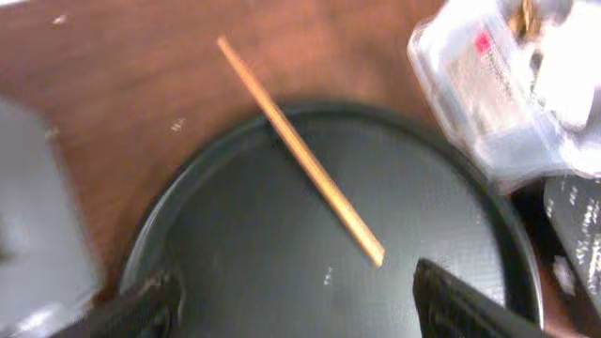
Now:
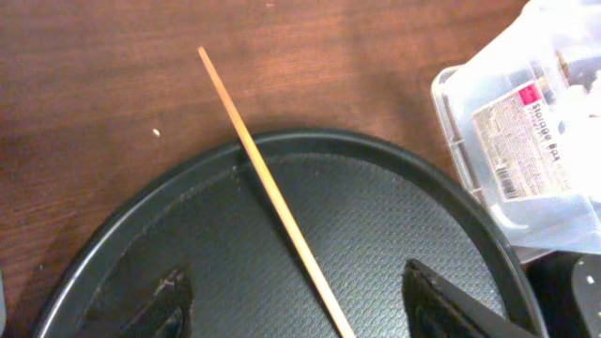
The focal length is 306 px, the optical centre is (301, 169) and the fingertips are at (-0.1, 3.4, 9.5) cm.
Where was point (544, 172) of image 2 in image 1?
[504, 110]
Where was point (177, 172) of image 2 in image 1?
[197, 155]
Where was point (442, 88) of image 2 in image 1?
[417, 45]
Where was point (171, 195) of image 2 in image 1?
[198, 174]
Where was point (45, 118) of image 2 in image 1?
[95, 128]
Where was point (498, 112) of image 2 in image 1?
[463, 61]
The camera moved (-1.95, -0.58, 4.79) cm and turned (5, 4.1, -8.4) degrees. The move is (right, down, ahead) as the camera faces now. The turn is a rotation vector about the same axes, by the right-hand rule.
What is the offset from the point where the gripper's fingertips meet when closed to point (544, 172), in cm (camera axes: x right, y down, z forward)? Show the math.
Same point in image 1: (504, 110)
Lens distortion: small
Corrected for the turn = (504, 110) rotated by (-5, -4.1, 8.4) degrees = (476, 166)
Disparity in x = 476 - 544 = -68 px
Pixels from centre = 476 - 301 = 175 px
Depth = (focal length * move right - pixels from centre * move ahead) / disparity = (306 * (-1.95) - 175 * 4.79) / (-68) = (-596.7 - 838.25) / (-68) = -1434.95 / (-68) = 21.1 cm
Right of the camera ~ 17.0 cm
Down from the camera ~ 0.2 cm
Offset = (right, down, depth) - fingertips = (17.0, 0.2, 21.1) - (-0.1, 3.4, 9.5) = (17.1, -3.2, 11.6) cm
Would closing now pinch that exact spot? no
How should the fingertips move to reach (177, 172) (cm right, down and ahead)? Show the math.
Same point in image 1: (197, 155)
Lens distortion: small
Corrected for the turn = (197, 155) rotated by (-5, -4.1, 8.4) degrees = (174, 165)
Disparity in y = 165 - 172 = -7 px, too small to triangulate
Depth ~ 20.7 cm
Right of the camera = (x - centre x) * depth / focal length = (177 - 301) * 20.7 / 306 = -8.4 cm
Down from the camera = (y - centre y) * depth / focal length = (172 - 169) * 20.7 / 306 = 0.2 cm
Offset = (right, down, depth) - fingertips = (-8.4, 0.2, 20.7) - (-0.1, 3.4, 9.5) = (-8.3, -3.2, 11.2) cm
Would closing now pinch that exact spot? no
